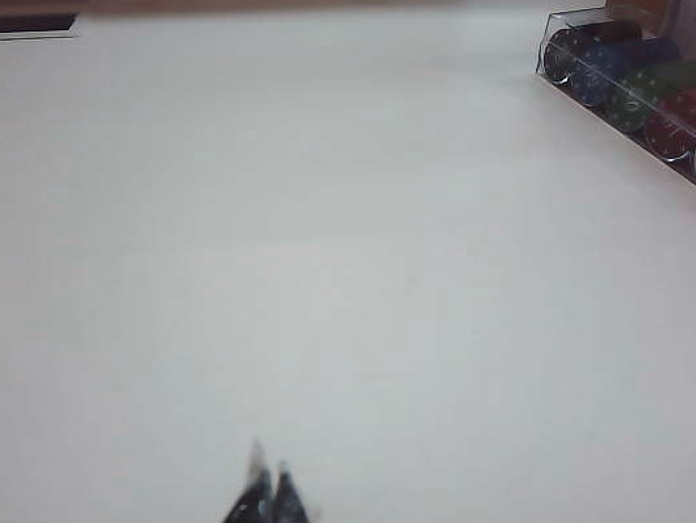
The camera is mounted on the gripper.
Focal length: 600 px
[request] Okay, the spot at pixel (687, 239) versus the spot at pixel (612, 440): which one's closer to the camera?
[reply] The spot at pixel (612, 440).
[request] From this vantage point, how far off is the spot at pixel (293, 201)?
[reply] Roughly 34.9 centimeters.
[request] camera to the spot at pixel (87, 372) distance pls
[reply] Roughly 25.0 centimeters.
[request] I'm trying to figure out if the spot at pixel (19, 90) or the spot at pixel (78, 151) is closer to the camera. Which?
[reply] The spot at pixel (78, 151).
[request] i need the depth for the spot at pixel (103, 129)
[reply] Roughly 41.2 centimeters.
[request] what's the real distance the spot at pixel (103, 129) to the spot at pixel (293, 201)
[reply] Roughly 16.3 centimeters.
